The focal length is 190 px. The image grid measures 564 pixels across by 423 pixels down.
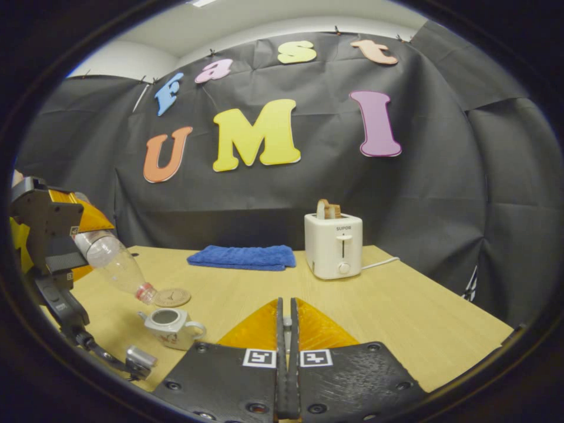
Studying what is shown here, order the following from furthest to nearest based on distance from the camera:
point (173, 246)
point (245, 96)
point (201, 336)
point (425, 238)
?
point (173, 246), point (245, 96), point (425, 238), point (201, 336)

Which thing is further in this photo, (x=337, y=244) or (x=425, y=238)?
(x=425, y=238)

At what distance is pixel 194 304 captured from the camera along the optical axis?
33.3cm

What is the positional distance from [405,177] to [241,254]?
0.671 meters

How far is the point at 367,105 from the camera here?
0.588m

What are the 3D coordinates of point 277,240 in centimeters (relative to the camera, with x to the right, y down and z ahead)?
(-1.9, 12.5, 73.8)

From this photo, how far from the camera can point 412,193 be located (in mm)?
592

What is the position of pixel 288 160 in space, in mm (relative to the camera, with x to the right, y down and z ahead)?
(25, -214, 693)

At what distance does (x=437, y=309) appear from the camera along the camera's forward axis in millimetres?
217

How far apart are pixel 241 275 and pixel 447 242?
78.6cm

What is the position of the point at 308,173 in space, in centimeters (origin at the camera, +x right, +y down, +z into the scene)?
(9.3, -15.7, 67.6)

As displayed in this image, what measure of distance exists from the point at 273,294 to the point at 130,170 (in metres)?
1.113

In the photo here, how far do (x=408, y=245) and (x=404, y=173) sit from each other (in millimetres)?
307

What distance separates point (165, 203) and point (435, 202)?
1.170 metres

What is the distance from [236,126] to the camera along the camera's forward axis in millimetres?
739

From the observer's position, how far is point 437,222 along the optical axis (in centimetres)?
56.7

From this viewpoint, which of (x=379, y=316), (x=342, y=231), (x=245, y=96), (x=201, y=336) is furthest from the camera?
(x=245, y=96)

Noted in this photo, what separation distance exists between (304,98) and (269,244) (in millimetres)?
692

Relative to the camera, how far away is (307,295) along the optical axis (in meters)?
0.374

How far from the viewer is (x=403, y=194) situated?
23.77 inches

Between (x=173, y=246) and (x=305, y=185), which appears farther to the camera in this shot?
(x=173, y=246)

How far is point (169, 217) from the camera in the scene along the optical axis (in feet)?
2.691

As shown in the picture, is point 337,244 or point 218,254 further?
point 218,254
